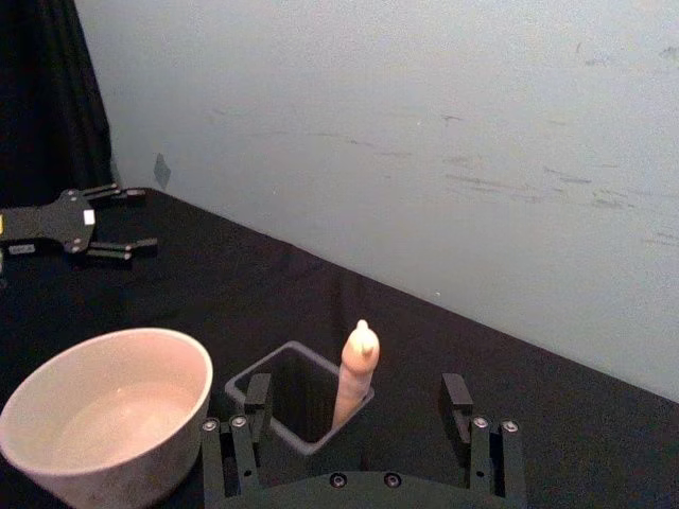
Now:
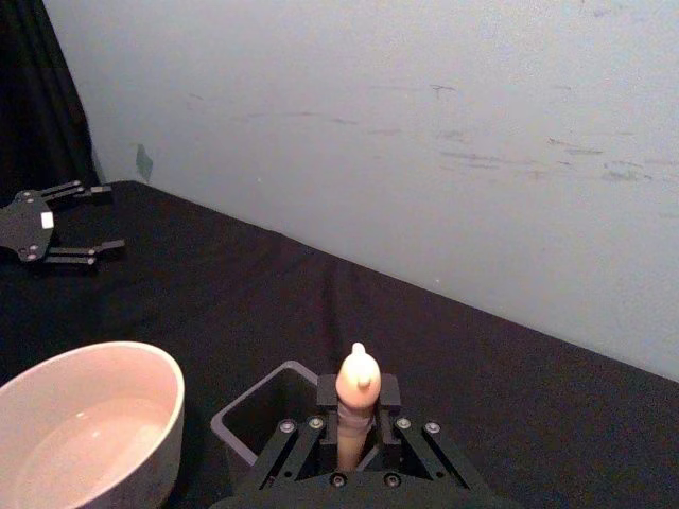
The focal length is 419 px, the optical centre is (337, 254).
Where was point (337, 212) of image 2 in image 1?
[348, 225]
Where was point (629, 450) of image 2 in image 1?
[608, 449]
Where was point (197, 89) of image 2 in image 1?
[221, 105]
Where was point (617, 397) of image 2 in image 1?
[600, 403]
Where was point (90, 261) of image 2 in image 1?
[127, 256]
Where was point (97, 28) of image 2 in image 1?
[128, 43]
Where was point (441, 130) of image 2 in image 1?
[449, 155]
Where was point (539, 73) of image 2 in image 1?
[538, 110]
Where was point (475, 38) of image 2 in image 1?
[483, 76]
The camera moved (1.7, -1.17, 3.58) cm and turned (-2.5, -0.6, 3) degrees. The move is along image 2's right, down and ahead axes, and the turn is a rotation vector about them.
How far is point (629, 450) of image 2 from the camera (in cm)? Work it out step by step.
Same point in image 1: (608, 449)
Lens distortion: small
Corrected for the turn = (608, 449) rotated by (2.5, 0.6, -3) degrees = (618, 414)
Parallax in y = 414 − 450 = -36 px
Pixels from centre = 414 − 254 = 160 px
Depth = (focal length × move down − pixels from centre × move ahead) / parallax = (419 × (-1.17) − 160 × 3.58) / (-36) = (-490.23 − 572.8) / (-36) = -1063.03 / (-36) = 29.5 cm
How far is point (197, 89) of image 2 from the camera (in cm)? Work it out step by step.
Same point in image 1: (221, 105)
Lens distortion: small
Corrected for the turn = (221, 105) rotated by (2.5, 0.6, -3) degrees = (216, 91)
Parallax in x = 216 − 197 = 19 px
Pixels from centre = 216 − 337 = -121 px
Depth = (focal length × move right − pixels from centre × move ahead) / parallax = (419 × 1.7 − (-121) × 3.58) / 19 = (712.3 − (-433.18)) / 19 = 1145.48 / 19 = 60.3 cm
